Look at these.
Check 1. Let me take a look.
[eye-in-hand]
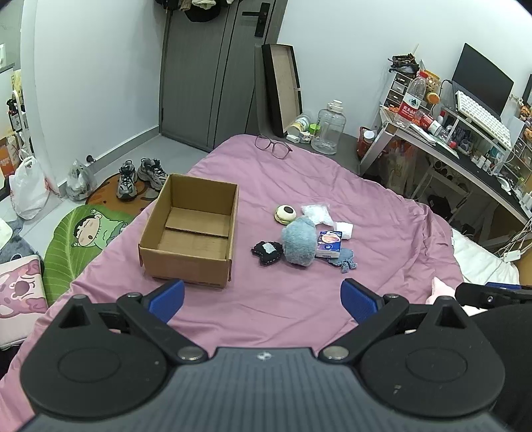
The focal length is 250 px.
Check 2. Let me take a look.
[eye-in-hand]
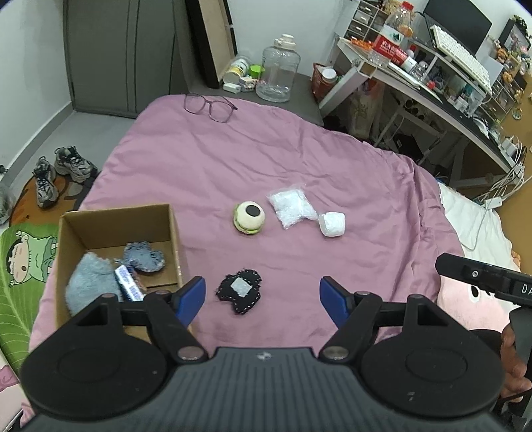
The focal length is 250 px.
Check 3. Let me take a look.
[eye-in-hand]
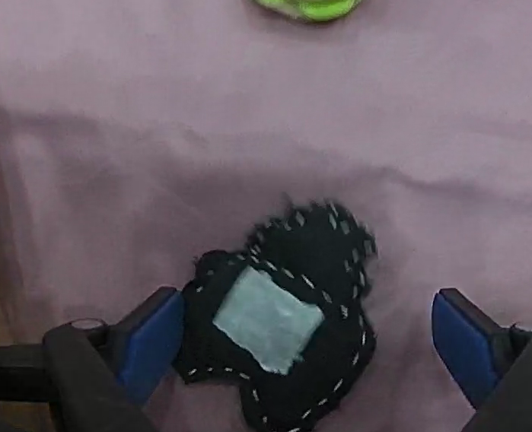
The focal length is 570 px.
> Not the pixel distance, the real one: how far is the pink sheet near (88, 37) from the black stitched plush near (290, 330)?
About 0.115 m, straight-line.
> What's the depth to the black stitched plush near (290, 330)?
Maybe 0.157 m.
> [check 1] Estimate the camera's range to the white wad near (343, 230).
About 0.584 m.
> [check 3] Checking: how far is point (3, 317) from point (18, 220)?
It comes to 0.032 m.
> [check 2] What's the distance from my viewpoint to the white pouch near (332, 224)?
Around 0.425 m.
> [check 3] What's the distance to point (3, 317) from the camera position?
Around 0.169 m.
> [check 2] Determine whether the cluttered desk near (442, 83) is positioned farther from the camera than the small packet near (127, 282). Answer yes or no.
yes
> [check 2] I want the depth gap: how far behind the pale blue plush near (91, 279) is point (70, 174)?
Looks like 0.626 m.
